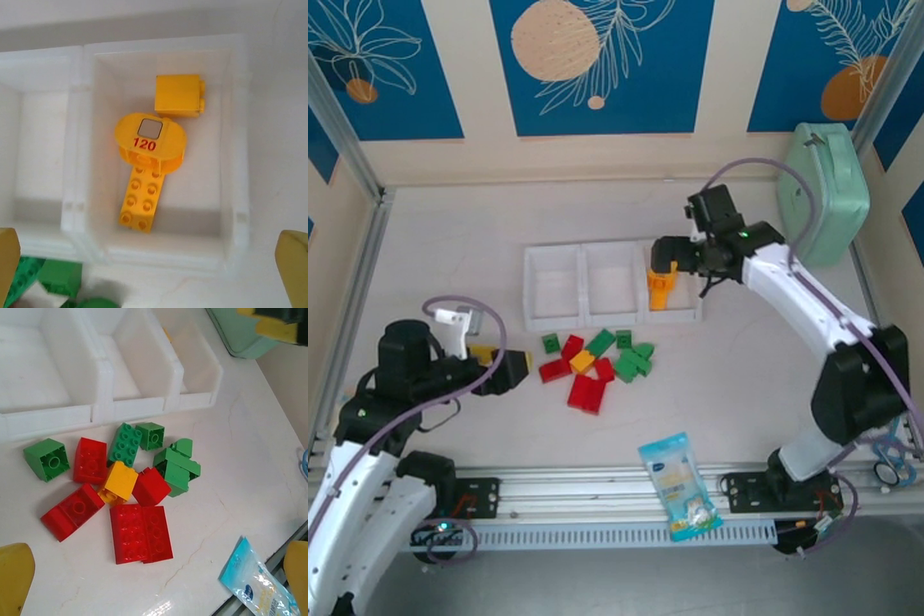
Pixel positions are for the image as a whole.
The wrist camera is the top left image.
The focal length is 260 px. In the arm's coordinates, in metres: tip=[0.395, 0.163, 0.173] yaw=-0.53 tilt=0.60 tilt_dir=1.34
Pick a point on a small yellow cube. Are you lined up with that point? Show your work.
Small yellow cube: at (178, 95)
Going straight down, the gripper lands at: (179, 201)
Gap right in the picture ~ 0.002 m
Gap up in the picture ~ 0.093 m
Picture right, in the arm's axes = (cos(yaw), sin(yaw)) = (cos(-0.53), sin(-0.53)) = (0.863, -0.506)
Picture up, in the arm's axes = (-sin(yaw), cos(yaw)) = (0.506, 0.863)
Move = gap right * picture right + gap up * picture up = 0.002 * (0.863, -0.506) + 0.093 * (0.506, 0.863) = (0.049, 0.079) m
New position = tip + move = (0.395, 0.163) + (0.049, 0.079) = (0.444, 0.242) m
Distance to move = sqrt(0.049**2 + 0.079**2) = 0.093 m
Lined up (within 0.02 m)? 0.093 >= 0.02, so no
